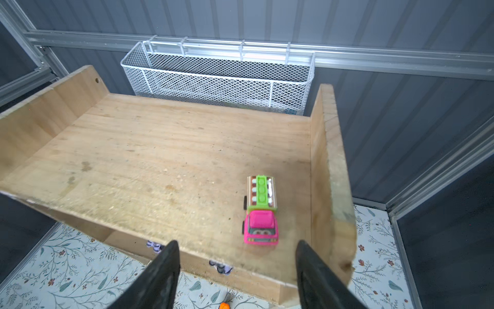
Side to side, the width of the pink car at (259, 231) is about 3 cm.
